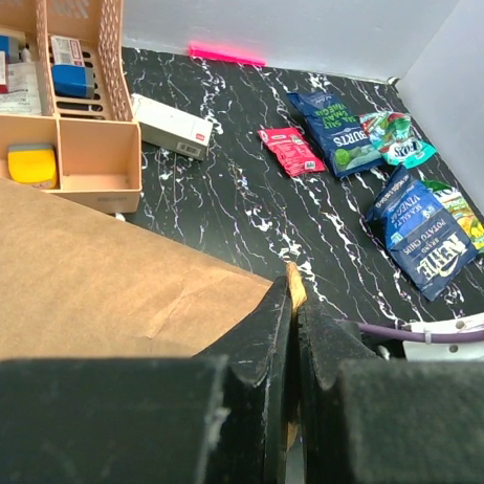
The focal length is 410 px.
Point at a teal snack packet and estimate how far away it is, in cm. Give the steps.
Pixel: (387, 130)
Endpoints: (377, 112), (417, 165)
Span in pixels = √((417 − 377)² + (165 − 112)²) = 66 px
Physical span ≈ 13.6 cm
Distance = focal length × physical span ÷ span in pixels = 410 × 13.6 ÷ 66 = 84.5 cm
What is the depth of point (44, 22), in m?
0.476
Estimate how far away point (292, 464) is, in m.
0.412
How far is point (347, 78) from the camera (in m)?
0.959
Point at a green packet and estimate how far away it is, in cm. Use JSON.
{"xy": [447, 195], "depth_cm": 75.8}
